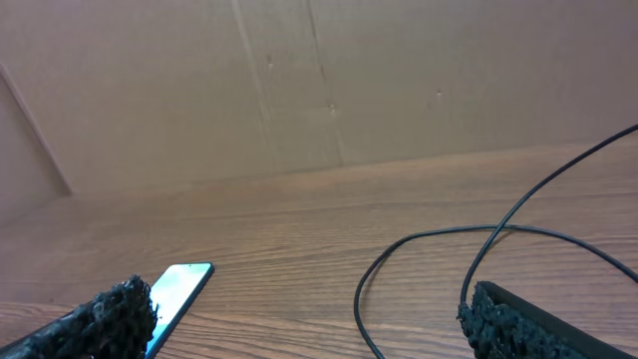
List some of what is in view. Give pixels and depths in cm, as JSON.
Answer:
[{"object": "cardboard wall", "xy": [298, 81], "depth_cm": 60.6}]

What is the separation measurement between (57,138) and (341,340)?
938 millimetres

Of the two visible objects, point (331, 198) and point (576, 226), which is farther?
point (331, 198)

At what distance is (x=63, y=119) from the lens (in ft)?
2.669

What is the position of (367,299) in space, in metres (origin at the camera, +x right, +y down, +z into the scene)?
(0.052, 0.125, 0.332)

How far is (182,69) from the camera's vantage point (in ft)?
2.165

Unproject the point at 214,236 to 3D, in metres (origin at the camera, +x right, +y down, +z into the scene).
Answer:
(-0.165, 0.096, 0.525)

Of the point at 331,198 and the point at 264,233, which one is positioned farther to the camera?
the point at 331,198

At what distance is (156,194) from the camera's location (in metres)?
0.772

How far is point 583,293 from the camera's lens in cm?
27.9

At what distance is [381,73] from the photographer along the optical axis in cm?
55.9

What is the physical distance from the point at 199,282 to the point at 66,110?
683 mm

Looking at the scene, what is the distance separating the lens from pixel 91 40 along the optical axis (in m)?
0.690

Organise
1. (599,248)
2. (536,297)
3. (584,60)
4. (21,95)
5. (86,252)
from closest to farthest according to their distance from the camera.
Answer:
(536,297), (599,248), (584,60), (86,252), (21,95)

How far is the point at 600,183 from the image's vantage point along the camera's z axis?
405mm

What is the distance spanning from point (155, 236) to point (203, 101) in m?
0.291

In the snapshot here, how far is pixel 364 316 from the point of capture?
0.314m

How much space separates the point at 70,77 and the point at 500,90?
909 millimetres
